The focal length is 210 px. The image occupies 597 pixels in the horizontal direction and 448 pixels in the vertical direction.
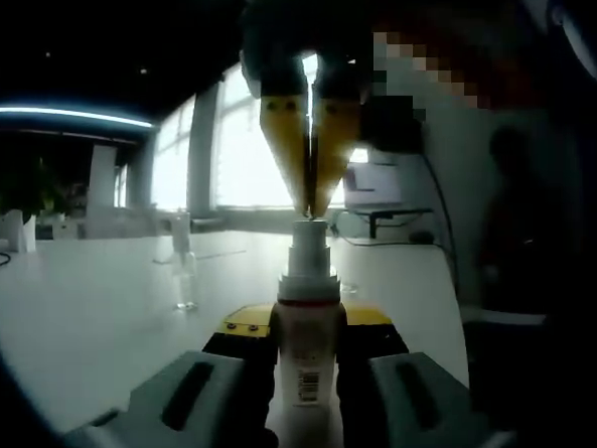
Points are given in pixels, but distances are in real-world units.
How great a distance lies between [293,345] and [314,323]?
0.018 m

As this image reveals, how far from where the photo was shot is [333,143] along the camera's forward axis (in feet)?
0.271

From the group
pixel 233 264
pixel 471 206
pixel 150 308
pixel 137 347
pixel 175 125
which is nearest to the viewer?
pixel 137 347

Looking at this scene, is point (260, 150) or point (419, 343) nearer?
point (419, 343)

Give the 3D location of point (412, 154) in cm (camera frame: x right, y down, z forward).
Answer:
(56.6, -33.7, 91.5)

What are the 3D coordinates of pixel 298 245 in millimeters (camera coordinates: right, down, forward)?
(0, 9, 94)

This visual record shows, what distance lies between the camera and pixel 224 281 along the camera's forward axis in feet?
1.175

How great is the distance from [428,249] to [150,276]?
704mm

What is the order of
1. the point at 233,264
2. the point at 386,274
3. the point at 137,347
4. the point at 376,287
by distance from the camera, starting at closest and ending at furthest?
the point at 137,347 < the point at 376,287 < the point at 386,274 < the point at 233,264

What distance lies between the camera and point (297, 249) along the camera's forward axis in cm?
9.3

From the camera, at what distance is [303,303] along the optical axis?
0.087 m

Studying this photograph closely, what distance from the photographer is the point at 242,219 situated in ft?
6.127

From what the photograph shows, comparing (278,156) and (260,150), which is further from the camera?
(260,150)

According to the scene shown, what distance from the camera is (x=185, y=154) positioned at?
246.3 centimetres

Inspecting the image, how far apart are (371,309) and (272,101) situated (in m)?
0.106

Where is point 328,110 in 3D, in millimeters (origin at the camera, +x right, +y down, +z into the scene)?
(13, -48, 81)

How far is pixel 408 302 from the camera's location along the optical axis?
23.5 cm

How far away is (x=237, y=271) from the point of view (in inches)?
16.97

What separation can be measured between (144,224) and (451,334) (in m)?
1.293

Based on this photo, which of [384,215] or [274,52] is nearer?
[274,52]

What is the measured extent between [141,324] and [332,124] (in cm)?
25.8

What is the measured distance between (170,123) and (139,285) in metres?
3.564

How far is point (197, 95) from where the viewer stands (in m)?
2.339
